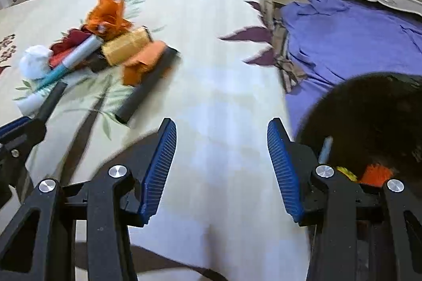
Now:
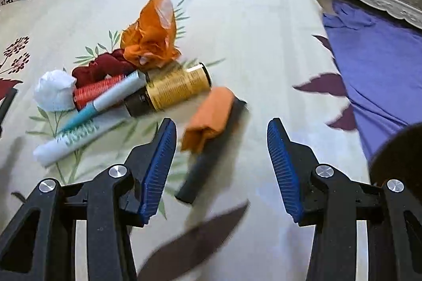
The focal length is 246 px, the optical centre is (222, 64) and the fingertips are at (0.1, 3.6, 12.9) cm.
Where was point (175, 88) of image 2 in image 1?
[124, 46]
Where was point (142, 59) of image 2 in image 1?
[100, 28]
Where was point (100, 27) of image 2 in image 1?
[74, 17]
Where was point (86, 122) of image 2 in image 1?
[58, 80]
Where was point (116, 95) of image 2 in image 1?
[79, 54]
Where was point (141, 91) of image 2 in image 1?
[99, 50]
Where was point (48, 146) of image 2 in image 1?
[28, 99]
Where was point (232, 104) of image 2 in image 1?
[164, 50]
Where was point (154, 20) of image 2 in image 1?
out of view
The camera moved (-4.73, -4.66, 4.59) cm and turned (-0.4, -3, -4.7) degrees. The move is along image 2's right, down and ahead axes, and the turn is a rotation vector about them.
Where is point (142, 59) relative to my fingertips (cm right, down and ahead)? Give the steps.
In image 1: (100, 28)
Lens distortion: too large to triangulate
Depth ≈ 20.2 cm
Right of the camera ≈ -6.8 cm
Down from the camera ≈ -0.4 cm
Offset = (right, down, depth) − fingertips = (-6.8, -0.4, 20.2) − (0.1, 3.6, 12.9) = (-6.9, -4.0, 7.3) cm
Between the fingers? no
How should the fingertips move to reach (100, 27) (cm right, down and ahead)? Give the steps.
In image 1: (74, 17)
Lens distortion: too large to triangulate
Depth ≈ 30.6 cm
Right of the camera ≈ -16.8 cm
Down from the camera ≈ -5.0 cm
Offset = (right, down, depth) − fingertips = (-16.8, -5.0, 30.6) − (0.1, 3.6, 12.9) = (-16.9, -8.6, 17.7) cm
Between the fingers? no
